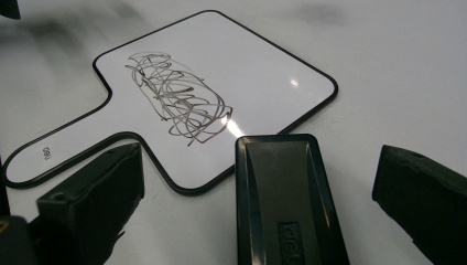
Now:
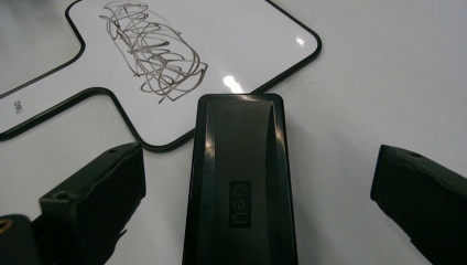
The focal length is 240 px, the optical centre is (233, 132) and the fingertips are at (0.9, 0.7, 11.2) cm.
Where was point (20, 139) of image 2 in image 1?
[48, 185]
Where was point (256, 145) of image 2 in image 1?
[298, 184]
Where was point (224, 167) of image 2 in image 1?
[269, 207]
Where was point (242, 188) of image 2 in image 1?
[291, 228]
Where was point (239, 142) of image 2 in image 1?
[281, 182]
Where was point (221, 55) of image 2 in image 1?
[243, 99]
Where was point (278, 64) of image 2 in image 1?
[299, 106]
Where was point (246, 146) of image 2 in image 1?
[288, 185]
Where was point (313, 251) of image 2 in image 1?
out of view
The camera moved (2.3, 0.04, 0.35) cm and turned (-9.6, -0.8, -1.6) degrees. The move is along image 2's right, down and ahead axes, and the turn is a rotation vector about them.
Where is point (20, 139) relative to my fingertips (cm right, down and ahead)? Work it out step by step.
Same point in image 1: (48, 185)
Lens distortion: small
With the camera's turn undone = (48, 185) rotated by (9.6, 0.8, 1.6) degrees = (56, 139)
Parallax in x = 56 − 20 = 36 px
Pixels from centre = 56 − 233 = -177 px
Depth = (focal length × move right − pixels from centre × move ahead) / parallax = (240 × 2.3 − (-177) × 0.35) / 36 = (552 − (-61.95)) / 36 = 613.95 / 36 = 17.1 cm
Right of the camera = (x − centre x) × depth / focal length = (20 − 233) × 17.1 / 240 = -15.2 cm
Down from the camera = (y − centre y) × depth / focal length = (139 − 132) × 17.1 / 240 = 0.5 cm
Offset = (right, down, depth) − fingertips = (-15.2, 0.5, 17.1) − (0.9, 0.7, 11.2) = (-16.1, -0.2, 5.9) cm
If I closed now, would that point be between the fingertips? no
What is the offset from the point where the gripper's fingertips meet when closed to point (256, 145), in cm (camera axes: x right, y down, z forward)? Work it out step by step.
Same point in image 1: (298, 184)
Lens distortion: small
With the camera's turn undone = (298, 184) rotated by (9.6, 0.8, 1.6) degrees = (299, 145)
Parallax in x = 299 − 256 = 43 px
Pixels from centre = 299 − 233 = 66 px
Depth = (focal length × move right − pixels from centre × move ahead) / parallax = (240 × 2.3 − 66 × 0.35) / 43 = (552 − 23.1) / 43 = 528.9 / 43 = 12.3 cm
Right of the camera = (x − centre x) × depth / focal length = (256 − 233) × 12.3 / 240 = 1.2 cm
Down from the camera = (y − centre y) × depth / focal length = (145 − 132) × 12.3 / 240 = 0.7 cm
Offset = (right, down, depth) − fingertips = (1.2, 0.7, 12.3) − (0.9, 0.7, 11.2) = (0.3, 0.0, 1.1) cm
If I closed now, would that point be between the fingertips? maybe
